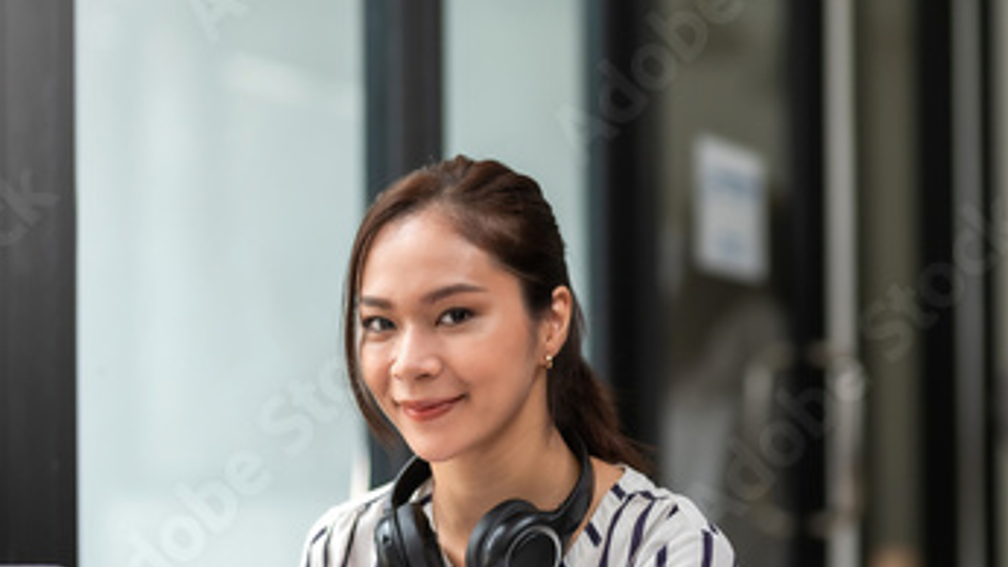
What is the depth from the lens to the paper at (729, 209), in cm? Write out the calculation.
Edges: (731, 141), (731, 280)
True size parallel to the image plane: about 30.8 cm
Size in the image = 280 - 141 = 139 px
Focal length: about 1740 px
Depth = focal length * true size / size in the image = 1740 * 30.8 / 139 = 385.6 cm
